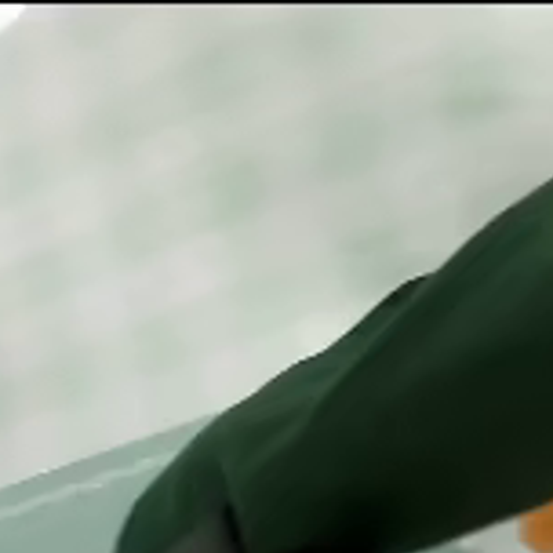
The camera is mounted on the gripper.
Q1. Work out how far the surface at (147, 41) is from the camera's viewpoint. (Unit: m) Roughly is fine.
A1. About 0.60 meters from the camera.

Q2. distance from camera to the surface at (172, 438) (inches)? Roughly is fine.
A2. About 23 inches from the camera.

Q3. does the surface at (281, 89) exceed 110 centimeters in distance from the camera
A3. no

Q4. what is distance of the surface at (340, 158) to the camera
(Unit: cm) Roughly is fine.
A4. I'd estimate 55 centimeters.

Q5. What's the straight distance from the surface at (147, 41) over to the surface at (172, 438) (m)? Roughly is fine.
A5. approx 0.28 meters

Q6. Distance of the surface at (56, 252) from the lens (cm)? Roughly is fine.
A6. I'd say 62 centimeters.

